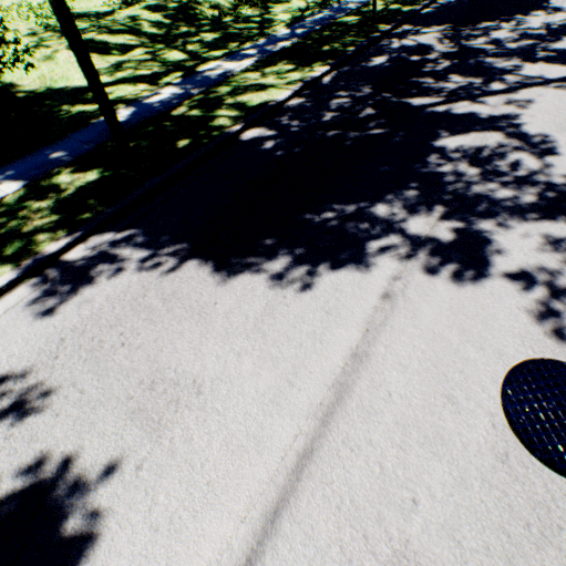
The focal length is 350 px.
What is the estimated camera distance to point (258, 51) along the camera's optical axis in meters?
10.1

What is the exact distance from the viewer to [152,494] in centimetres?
329

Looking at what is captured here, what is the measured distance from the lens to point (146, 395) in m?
3.86

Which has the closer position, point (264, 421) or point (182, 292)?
point (264, 421)

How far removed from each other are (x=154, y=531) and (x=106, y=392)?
1.45 meters

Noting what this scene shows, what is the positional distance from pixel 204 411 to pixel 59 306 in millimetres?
2580

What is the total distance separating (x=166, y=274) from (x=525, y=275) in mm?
4665

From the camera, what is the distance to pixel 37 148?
24.2 feet

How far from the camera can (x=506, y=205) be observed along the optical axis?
203 inches

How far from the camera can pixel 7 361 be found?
170 inches

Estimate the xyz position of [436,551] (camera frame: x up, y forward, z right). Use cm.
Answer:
(-205, 285, 119)

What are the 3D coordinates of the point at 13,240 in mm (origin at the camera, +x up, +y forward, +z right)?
(664, 5516, -4102)

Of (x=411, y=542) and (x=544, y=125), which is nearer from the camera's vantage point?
(x=411, y=542)

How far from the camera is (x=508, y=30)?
986cm

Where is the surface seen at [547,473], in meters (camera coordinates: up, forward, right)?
(-1.60, 3.06, 2.25)

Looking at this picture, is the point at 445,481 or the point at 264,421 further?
the point at 264,421

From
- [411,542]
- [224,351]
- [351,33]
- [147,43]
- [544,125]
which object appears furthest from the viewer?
[147,43]

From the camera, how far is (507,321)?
3.96 m

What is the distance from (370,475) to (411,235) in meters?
3.12

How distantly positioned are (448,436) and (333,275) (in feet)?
7.14

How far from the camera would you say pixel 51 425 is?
377 centimetres

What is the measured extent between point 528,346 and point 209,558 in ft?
11.9

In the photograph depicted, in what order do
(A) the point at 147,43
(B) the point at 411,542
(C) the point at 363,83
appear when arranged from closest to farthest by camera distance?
(B) the point at 411,542, (C) the point at 363,83, (A) the point at 147,43
